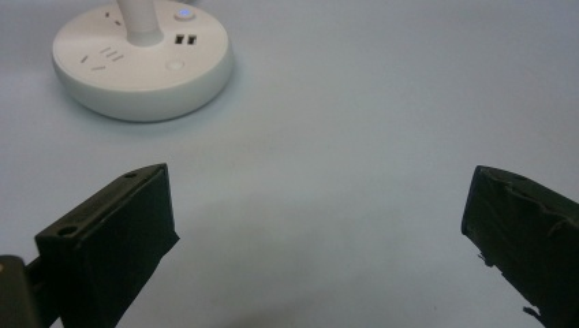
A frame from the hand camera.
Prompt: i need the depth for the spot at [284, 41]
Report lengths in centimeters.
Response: Seen from the camera, the spot at [284, 41] lies at a depth of 28.1 centimeters.

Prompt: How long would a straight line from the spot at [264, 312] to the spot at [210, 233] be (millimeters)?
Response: Going straight from the spot at [264, 312] to the spot at [210, 233] covers 50 millimeters.

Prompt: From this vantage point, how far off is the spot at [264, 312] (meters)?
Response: The estimated depth of the spot at [264, 312] from the camera is 0.143 meters.

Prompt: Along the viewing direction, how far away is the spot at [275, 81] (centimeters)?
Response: The spot at [275, 81] lies at roughly 24.5 centimeters from the camera.

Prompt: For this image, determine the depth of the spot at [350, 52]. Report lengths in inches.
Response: In this image, the depth of the spot at [350, 52] is roughly 11.1 inches.

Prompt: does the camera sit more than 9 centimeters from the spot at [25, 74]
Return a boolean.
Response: true

